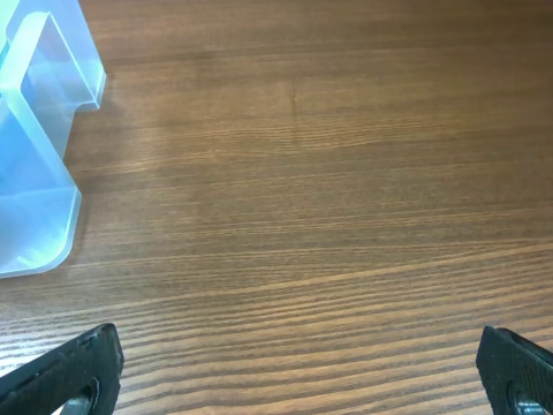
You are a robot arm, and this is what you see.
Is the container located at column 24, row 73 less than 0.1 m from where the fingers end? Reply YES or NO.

NO

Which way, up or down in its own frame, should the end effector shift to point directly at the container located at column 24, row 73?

up

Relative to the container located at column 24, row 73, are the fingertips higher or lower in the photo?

lower

